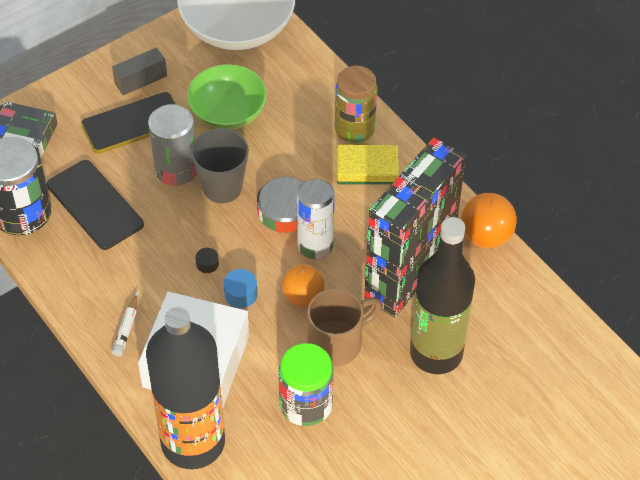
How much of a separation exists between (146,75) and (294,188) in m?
0.333

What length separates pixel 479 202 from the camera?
2.221 meters

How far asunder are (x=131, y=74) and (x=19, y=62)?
0.879 feet

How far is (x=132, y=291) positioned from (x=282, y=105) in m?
0.414

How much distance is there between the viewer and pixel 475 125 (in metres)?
3.252

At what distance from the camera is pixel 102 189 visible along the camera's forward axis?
90.97 inches

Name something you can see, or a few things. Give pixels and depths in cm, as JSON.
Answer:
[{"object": "marker", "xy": [125, 327], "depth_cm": 216.0}, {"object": "can", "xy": [315, 218], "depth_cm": 216.1}]

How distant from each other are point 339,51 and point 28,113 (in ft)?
3.743

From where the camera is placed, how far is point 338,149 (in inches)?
92.06

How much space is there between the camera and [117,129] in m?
2.379

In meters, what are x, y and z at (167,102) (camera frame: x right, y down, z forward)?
(-0.241, -0.218, 2.411)

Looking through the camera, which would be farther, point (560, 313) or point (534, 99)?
point (534, 99)

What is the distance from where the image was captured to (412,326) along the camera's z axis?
210.5cm

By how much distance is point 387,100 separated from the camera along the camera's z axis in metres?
3.290

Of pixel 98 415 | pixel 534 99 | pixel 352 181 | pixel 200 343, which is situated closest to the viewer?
pixel 200 343

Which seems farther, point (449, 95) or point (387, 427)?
point (449, 95)

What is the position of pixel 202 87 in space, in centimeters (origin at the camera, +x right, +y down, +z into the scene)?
(-18.6, -24.1, 241.0)

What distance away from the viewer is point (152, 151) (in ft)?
7.505
